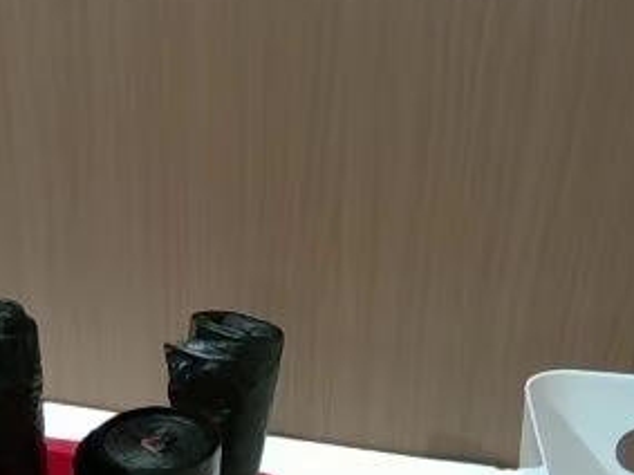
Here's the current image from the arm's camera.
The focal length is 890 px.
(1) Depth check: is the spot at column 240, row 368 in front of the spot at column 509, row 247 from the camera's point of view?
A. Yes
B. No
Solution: A.
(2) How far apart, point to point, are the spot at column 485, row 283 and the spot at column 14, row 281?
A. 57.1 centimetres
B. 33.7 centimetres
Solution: B.
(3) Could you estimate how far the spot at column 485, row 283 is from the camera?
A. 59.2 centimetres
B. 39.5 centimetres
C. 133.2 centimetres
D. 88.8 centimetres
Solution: A.
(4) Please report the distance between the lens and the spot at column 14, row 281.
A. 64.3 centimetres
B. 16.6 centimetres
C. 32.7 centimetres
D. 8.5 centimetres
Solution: A.
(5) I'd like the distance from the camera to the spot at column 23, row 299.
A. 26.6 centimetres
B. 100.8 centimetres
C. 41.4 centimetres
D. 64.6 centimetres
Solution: D.
